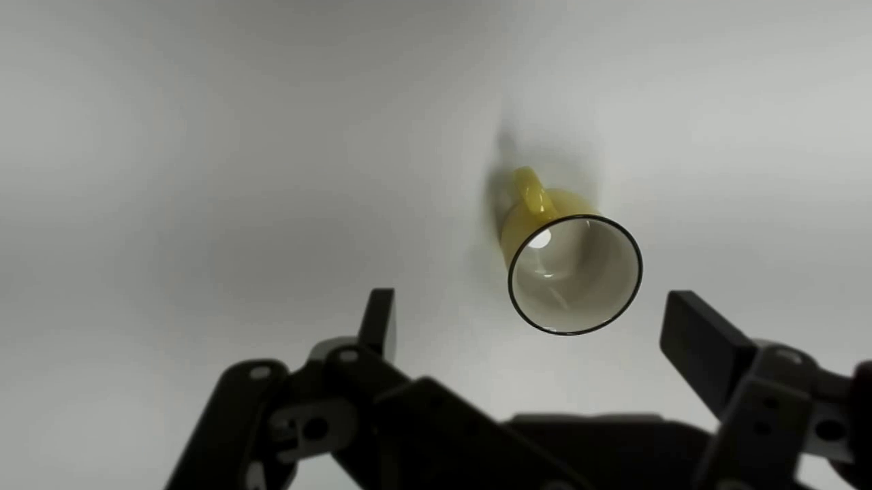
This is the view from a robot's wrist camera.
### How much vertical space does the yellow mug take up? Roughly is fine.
It's 9 cm tall.

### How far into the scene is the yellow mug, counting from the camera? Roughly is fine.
44 cm from the camera.

